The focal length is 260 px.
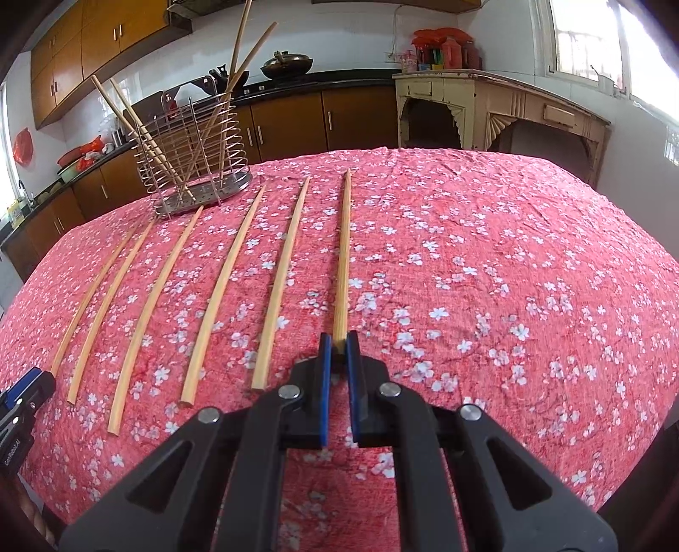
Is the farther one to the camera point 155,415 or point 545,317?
point 545,317

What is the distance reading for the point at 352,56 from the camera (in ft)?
4.391

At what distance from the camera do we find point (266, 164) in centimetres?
37.9

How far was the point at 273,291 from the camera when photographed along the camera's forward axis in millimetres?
159

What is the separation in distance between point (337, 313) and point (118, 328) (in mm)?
171

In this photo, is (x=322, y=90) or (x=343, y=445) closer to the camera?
(x=343, y=445)

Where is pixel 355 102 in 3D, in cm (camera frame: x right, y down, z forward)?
(8.7, -91.2, 114.1)

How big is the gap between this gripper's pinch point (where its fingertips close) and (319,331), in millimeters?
16

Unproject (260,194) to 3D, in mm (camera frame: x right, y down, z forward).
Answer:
(-89, -94, 278)

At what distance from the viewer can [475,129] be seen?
569 mm

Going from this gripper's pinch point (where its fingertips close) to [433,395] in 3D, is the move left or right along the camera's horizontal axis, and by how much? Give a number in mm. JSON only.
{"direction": "right", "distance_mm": 42}

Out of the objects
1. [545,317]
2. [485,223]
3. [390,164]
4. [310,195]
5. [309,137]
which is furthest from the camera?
[309,137]

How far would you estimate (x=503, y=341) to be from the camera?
12.0 cm

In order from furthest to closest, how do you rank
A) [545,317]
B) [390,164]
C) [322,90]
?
[322,90], [390,164], [545,317]

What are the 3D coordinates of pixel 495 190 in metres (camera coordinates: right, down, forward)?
(0.193, -0.108, 0.267)

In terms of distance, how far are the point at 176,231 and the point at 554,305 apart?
35.2cm

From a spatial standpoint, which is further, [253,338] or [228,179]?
[228,179]

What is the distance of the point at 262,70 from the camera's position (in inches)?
44.38

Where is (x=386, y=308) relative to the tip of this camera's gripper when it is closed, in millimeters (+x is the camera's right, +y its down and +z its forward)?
(26, -19, 16)

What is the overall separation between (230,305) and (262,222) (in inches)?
4.09

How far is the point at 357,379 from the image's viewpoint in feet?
0.283

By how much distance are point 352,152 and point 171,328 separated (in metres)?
0.367

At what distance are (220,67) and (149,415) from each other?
1.685m

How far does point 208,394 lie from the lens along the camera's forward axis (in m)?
0.111

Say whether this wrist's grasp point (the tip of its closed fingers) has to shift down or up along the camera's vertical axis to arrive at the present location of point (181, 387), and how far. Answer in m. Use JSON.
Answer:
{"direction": "down", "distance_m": 0.023}

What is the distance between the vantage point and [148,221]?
28.7cm

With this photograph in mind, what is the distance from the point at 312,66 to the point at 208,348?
194.5cm
